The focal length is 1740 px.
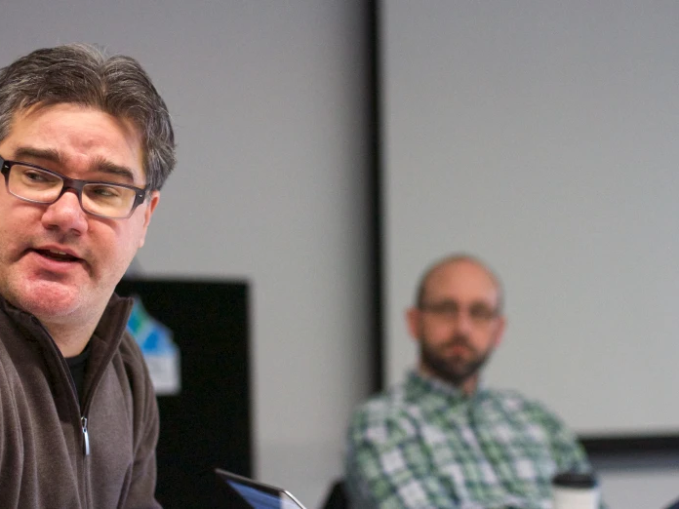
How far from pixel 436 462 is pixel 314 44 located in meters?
2.24

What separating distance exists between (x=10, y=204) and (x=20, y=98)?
6.8 inches

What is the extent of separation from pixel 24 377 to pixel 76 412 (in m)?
0.16

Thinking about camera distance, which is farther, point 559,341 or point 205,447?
point 559,341

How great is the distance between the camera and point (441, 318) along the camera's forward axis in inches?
239

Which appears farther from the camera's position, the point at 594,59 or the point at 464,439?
the point at 594,59

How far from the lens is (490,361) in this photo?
7.08 metres

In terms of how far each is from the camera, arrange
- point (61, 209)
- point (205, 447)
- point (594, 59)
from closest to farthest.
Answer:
point (61, 209)
point (205, 447)
point (594, 59)

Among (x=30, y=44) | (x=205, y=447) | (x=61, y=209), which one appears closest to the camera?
(x=61, y=209)

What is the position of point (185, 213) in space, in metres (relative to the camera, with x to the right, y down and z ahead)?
(-0.59, -0.16, 6.66)

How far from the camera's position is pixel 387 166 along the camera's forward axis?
6.98 meters

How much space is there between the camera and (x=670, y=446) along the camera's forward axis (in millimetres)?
7534

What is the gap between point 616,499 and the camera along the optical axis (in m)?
7.39

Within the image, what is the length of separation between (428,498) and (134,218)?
103 inches

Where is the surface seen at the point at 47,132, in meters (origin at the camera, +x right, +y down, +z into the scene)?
(-0.43, -0.18, 2.56)

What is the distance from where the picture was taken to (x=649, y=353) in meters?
7.47

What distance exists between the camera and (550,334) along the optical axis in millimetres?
7240

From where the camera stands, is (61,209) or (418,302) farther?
(418,302)

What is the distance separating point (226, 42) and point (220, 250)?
832 millimetres

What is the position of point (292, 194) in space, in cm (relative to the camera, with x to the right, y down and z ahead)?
(-19, -24, 695)

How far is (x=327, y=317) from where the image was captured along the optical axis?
275 inches

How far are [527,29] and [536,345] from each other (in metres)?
1.34

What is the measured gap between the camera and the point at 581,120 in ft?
24.5
